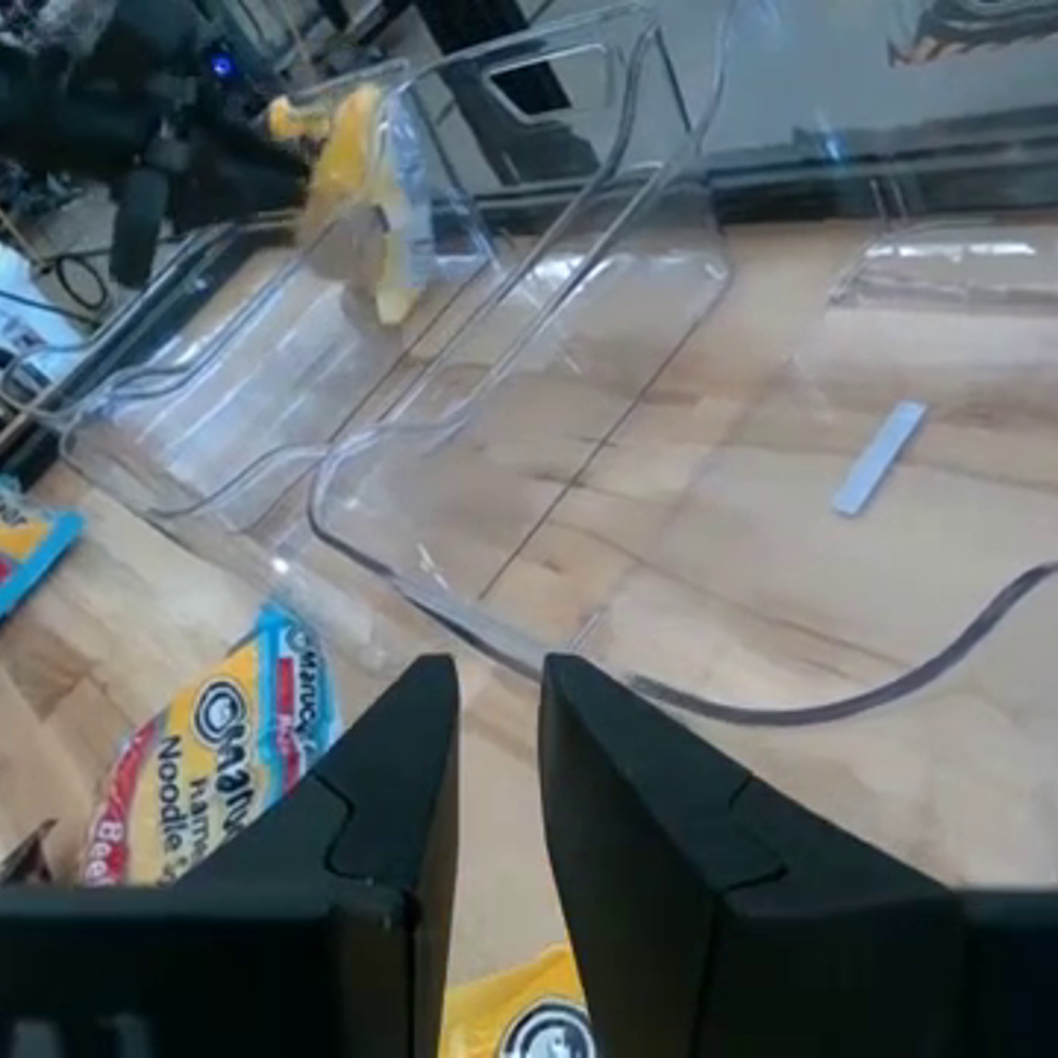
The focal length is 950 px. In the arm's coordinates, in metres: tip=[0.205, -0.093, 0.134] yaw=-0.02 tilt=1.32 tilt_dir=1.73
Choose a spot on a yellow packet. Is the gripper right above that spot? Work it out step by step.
Yellow packet: pixel (512, 1012)
Spot straight below the gripper: below the picture
Error right in the picture ≈ -0.060 m
Error up in the picture ≈ 0.021 m
Picture right, in the arm's axes = (cos(yaw), sin(yaw)) = (cos(-0.02), sin(-0.02)) = (1.000, -0.020)
Picture up, in the arm's axes = (-sin(yaw), cos(yaw)) = (0.020, 1.000)
Move = error right × picture right + error up × picture up = -0.060 × (1.000, -0.020) + 0.021 × (0.020, 1.000) = (-0.060, 0.022) m
Goal = tip + move = (0.205, -0.093) + (-0.060, 0.022) = (0.145, -0.071) m
Length of the move = √((-0.060)² + 0.022²) = 0.064 m
Lined up (within 0.02 m)? 0.064 ≥ 0.02, so no
